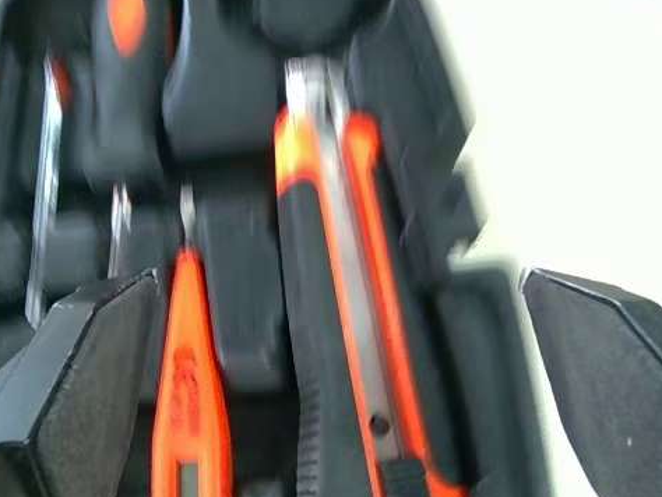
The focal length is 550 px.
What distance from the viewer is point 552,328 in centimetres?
9.4

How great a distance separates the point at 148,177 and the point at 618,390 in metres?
0.128

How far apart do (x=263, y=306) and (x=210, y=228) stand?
0.088ft

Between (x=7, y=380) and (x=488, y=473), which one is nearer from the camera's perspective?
(x=7, y=380)

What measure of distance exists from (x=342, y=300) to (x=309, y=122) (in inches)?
2.15

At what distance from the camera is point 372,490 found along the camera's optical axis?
11.6 centimetres

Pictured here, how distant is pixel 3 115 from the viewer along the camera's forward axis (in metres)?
0.167

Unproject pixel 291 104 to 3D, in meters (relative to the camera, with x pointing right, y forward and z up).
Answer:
(-0.012, 0.163, 0.042)

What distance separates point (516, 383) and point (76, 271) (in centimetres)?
11.5

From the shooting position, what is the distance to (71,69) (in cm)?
17.8

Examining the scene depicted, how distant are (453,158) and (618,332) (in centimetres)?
8.5

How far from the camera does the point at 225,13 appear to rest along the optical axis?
0.585ft

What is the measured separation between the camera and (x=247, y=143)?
160 mm

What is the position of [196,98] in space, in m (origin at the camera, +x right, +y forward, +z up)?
(-0.041, 0.165, 0.045)

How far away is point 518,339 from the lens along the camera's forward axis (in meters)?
0.131

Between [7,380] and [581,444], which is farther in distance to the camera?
[581,444]

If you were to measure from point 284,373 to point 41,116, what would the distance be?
11.3 centimetres

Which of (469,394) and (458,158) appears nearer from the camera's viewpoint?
(469,394)

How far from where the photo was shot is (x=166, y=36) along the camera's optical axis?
17.8cm

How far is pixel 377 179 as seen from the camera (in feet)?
0.499

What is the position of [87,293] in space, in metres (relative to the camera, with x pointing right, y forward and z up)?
(-0.036, 0.080, -0.007)

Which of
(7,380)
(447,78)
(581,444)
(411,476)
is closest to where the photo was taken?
(7,380)

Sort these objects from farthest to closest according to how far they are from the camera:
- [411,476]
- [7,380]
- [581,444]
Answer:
[411,476] > [581,444] > [7,380]
